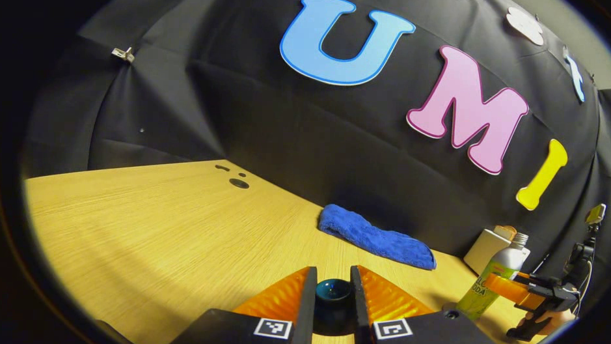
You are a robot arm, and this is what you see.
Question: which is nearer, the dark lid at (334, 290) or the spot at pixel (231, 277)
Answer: the dark lid at (334, 290)

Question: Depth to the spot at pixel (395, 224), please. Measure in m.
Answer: 0.548 m

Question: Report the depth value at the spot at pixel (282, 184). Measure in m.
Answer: 0.608 m

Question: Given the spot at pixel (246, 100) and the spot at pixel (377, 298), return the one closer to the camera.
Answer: the spot at pixel (377, 298)

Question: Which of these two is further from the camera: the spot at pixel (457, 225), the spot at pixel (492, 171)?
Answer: the spot at pixel (457, 225)

